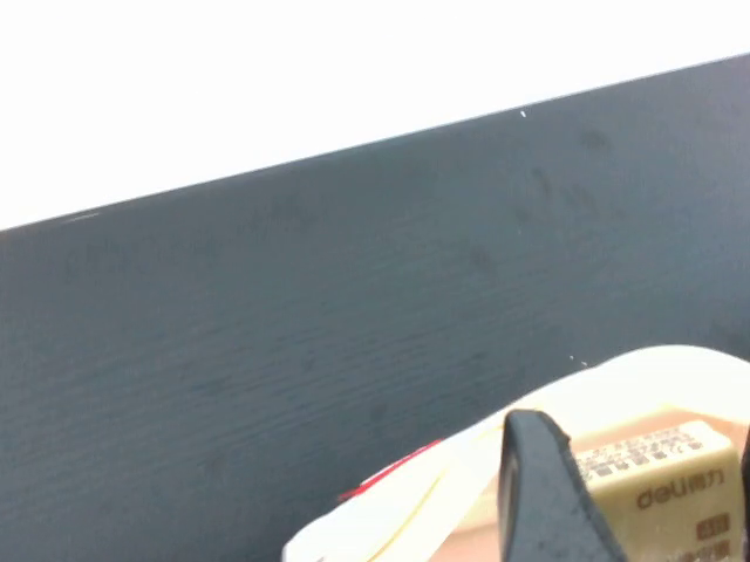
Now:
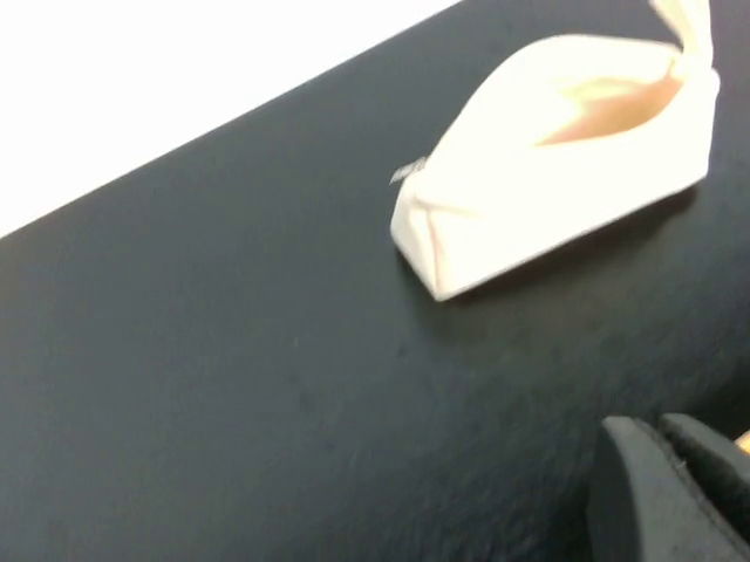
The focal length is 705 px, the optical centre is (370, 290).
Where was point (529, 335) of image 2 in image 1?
out of view
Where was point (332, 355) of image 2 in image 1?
out of view
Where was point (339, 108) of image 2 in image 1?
[245, 258]
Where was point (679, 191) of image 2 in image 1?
out of view
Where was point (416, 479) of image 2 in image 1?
out of view
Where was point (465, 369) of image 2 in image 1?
out of view
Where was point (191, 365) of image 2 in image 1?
out of view
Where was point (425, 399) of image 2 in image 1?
out of view
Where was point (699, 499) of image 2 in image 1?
on the gripper
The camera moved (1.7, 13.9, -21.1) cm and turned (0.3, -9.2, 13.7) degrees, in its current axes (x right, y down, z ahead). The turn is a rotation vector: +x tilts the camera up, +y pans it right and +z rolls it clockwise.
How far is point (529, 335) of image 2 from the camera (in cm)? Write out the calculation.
Match in image 1: out of view, so can't triangulate
Depth by eye ≈ 43.0 cm
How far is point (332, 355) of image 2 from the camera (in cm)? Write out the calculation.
Match in image 1: out of view, so can't triangulate
Depth by eye ≈ 44.9 cm
